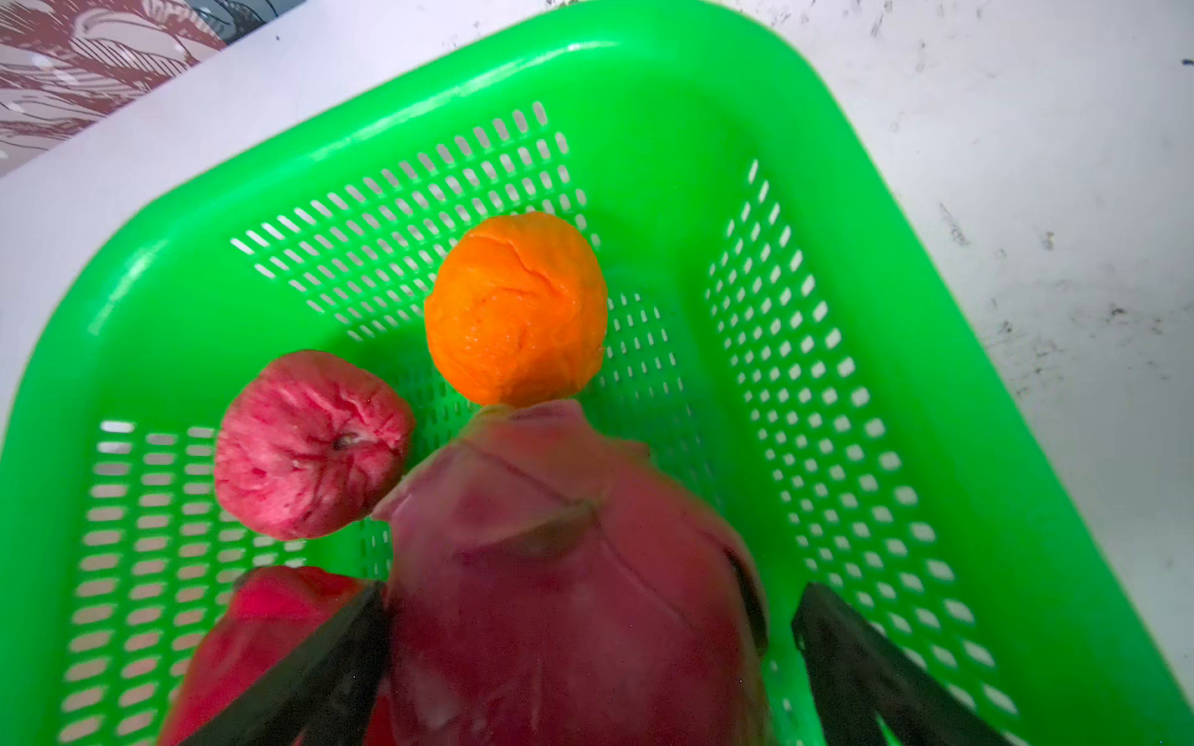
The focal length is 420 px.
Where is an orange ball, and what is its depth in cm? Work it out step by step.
Position in the image: (517, 303)
Edges: (425, 322), (606, 300)
Apparent size = √((606 − 425)² + (322 − 300)²) = 182 px
Actual size ≈ 6.5 cm
Depth = focal length × actual size ÷ apparent size = 420 × 6.5 ÷ 182 = 15.0 cm
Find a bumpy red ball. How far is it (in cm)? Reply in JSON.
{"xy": [309, 446], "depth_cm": 15.4}
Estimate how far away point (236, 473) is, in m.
0.150
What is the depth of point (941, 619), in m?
0.093
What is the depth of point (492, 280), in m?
0.137
